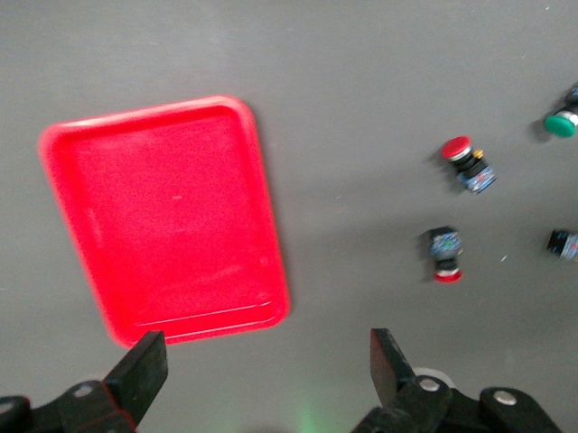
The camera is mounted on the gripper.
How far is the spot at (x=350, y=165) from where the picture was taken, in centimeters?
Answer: The spot at (x=350, y=165) sits about 47.9 cm away.
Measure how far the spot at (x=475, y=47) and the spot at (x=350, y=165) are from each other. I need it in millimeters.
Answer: About 214 mm apart.
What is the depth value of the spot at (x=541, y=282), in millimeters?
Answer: The spot at (x=541, y=282) sits about 552 mm away.
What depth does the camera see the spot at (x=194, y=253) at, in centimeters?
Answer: Looks like 50.5 cm.
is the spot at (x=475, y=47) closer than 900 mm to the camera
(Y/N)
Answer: Y
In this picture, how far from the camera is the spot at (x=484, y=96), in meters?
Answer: Looks like 0.460 m.
